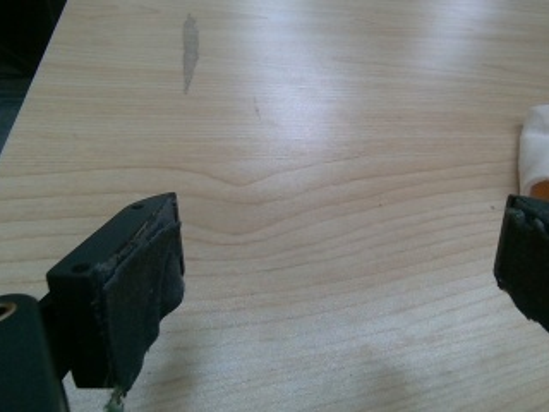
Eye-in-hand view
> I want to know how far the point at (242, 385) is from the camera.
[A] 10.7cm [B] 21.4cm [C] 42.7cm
A
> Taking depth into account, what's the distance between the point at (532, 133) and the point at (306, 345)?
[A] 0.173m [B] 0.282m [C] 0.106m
A
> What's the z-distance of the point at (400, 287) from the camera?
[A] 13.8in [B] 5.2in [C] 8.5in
B
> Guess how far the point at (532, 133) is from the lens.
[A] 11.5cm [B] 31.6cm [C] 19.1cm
C
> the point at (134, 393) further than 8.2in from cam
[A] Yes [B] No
B
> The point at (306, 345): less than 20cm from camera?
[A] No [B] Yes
B
